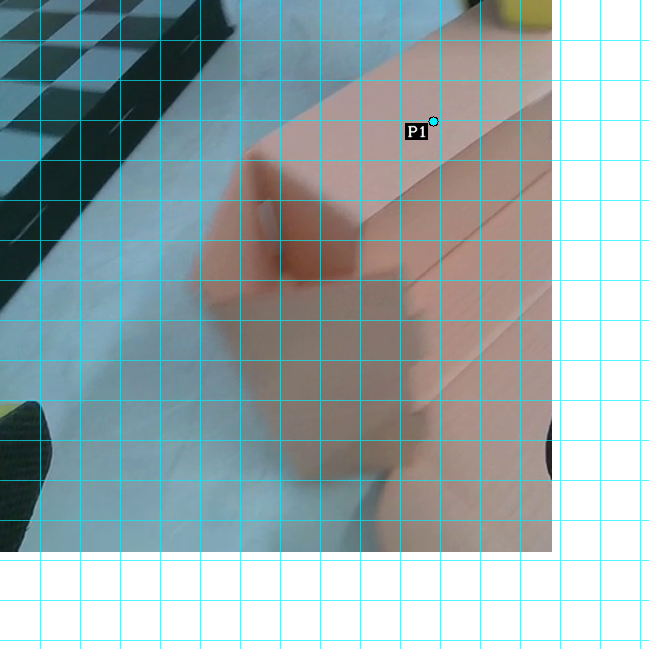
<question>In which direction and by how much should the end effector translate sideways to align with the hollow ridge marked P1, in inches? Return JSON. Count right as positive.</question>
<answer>{"right_in": 1.3}</answer>
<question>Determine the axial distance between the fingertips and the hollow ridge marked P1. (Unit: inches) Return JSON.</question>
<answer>{"estimate_in": 2.1}</answer>
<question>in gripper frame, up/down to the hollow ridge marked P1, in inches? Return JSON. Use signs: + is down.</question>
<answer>{"down_in": -1.7}</answer>
